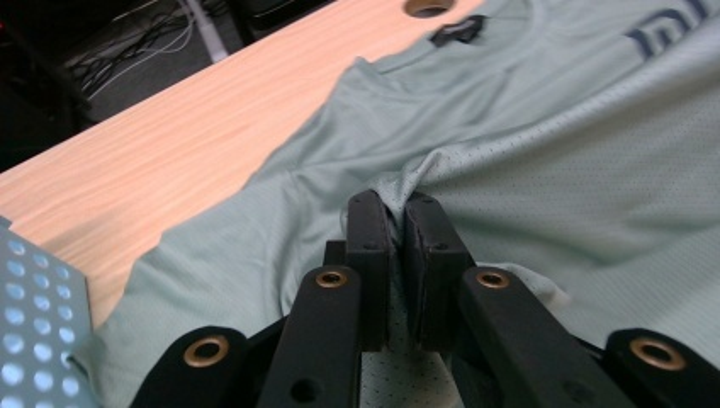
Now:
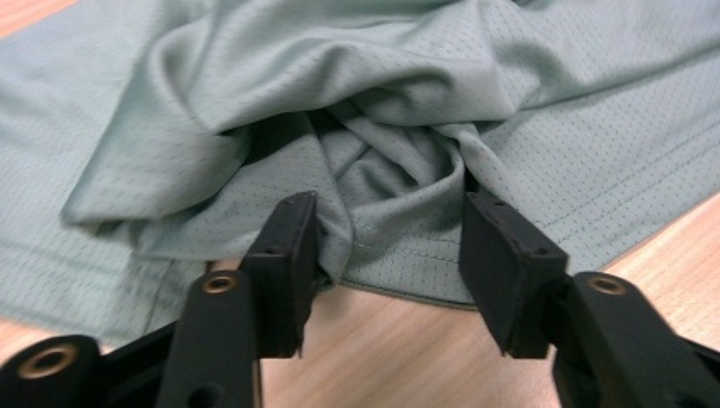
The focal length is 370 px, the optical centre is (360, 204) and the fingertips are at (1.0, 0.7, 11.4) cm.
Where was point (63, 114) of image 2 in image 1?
[221, 288]
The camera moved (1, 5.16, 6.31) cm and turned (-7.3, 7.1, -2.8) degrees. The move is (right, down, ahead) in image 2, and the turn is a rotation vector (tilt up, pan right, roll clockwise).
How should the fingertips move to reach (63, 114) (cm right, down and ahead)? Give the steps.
Same point in image 1: (221, 288)
Lens distortion: small
With the camera's turn undone = (221, 288) rotated by (7.3, -7.1, 2.8) degrees = (166, 235)
Parallax in y = 235 − 114 = 121 px
Pixels from centre = 235 − 204 = 31 px
Depth = (focal length × move down − pixels from centre × move ahead) / parallax = (370 × 5.16 − 31 × 6.31) / 121 = (1909.2 − 195.61) / 121 = 1713.59 / 121 = 14.2 cm
Right of the camera = (x − centre x) × depth / focal length = (63 − 360) × 14.2 / 370 = -11.4 cm
Down from the camera = (y − centre y) × depth / focal length = (114 − 204) × 14.2 / 370 = -3.5 cm
Offset = (right, down, depth) − fingertips = (-11.4, -3.5, 14.2) − (1.0, 0.7, 11.4) = (-12.4, -4.2, 2.8) cm
If I closed now, would that point be between the fingertips? no
